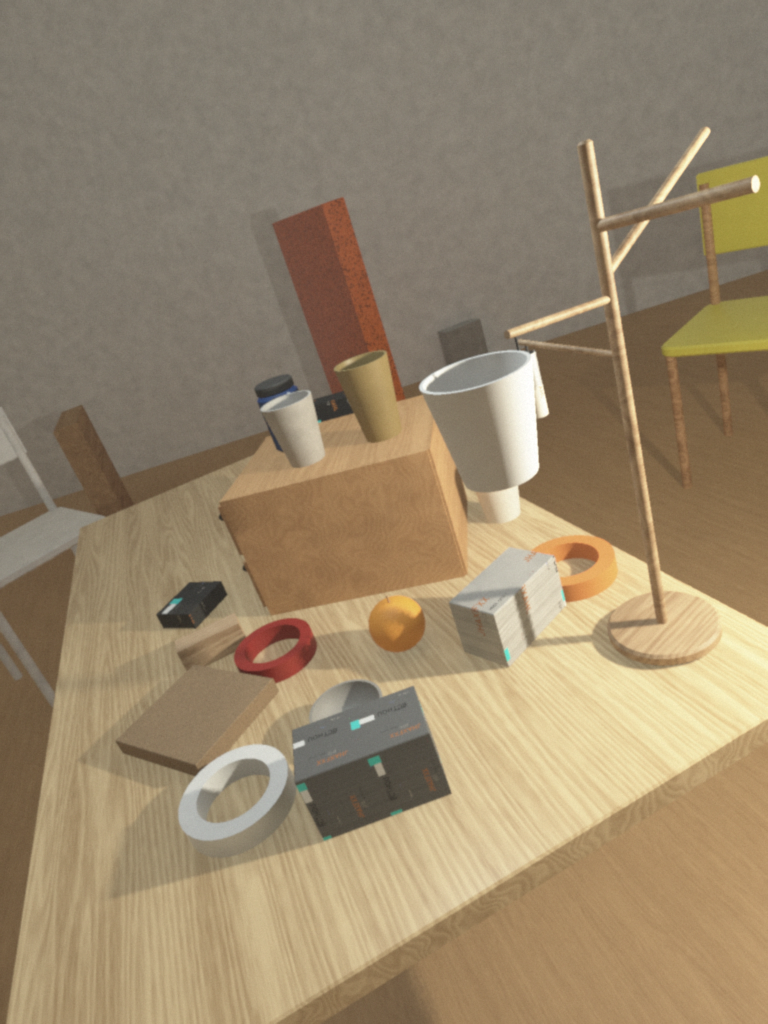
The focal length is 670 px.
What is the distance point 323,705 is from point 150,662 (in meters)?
0.355

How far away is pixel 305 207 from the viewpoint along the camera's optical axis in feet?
12.313

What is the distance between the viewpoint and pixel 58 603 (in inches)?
111.58

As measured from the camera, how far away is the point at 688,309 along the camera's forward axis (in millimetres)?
3795

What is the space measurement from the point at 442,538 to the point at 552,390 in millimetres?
2596

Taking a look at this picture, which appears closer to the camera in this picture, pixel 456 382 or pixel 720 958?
pixel 456 382

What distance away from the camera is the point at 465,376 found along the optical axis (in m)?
0.529

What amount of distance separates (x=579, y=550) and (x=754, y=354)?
2.560 metres

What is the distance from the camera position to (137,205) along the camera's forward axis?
3.706 m

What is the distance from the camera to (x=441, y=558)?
2.966 ft

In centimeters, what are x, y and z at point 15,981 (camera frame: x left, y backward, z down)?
(31.1, -56.9, 39.6)

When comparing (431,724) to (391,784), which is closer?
(391,784)

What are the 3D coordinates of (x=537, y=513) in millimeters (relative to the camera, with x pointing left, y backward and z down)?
(-229, -1005, 2)

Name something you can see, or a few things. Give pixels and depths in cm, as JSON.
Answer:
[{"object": "block", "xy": [210, 642], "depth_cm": 90.5}]

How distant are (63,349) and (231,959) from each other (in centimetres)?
412.1

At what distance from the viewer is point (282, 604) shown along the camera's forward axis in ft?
3.174

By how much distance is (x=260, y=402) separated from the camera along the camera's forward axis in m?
0.973

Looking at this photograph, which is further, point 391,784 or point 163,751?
point 163,751
